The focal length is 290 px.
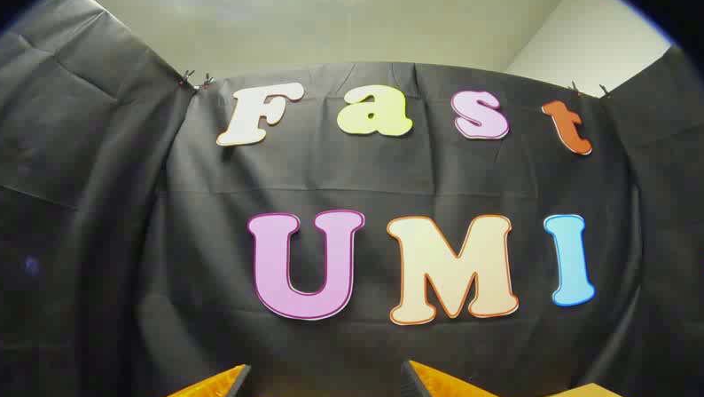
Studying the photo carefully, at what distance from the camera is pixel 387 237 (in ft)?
2.239

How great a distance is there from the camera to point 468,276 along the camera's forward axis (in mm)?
628

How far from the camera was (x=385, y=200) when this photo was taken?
71.9 centimetres

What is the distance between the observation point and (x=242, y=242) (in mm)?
700

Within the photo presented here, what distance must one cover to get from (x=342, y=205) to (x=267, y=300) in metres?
0.331

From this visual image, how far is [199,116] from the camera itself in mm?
904

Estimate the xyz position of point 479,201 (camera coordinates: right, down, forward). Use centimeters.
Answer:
(33.9, -0.3, 70.6)

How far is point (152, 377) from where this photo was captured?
1.849 feet

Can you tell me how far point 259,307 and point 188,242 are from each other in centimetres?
30.0

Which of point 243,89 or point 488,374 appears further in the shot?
point 243,89

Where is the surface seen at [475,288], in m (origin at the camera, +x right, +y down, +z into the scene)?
(0.309, 0.235, 0.616)

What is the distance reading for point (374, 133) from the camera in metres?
0.802

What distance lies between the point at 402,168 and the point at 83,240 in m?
0.891

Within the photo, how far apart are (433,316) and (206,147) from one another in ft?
2.862

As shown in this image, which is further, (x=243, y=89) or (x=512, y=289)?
(x=243, y=89)

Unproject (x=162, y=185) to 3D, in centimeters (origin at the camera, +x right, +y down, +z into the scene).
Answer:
(-60.6, -7.5, 77.6)

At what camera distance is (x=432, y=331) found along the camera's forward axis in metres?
0.594

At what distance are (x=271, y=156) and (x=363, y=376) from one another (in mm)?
726

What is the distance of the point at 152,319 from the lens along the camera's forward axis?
24.51 inches

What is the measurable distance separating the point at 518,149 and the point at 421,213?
0.431m
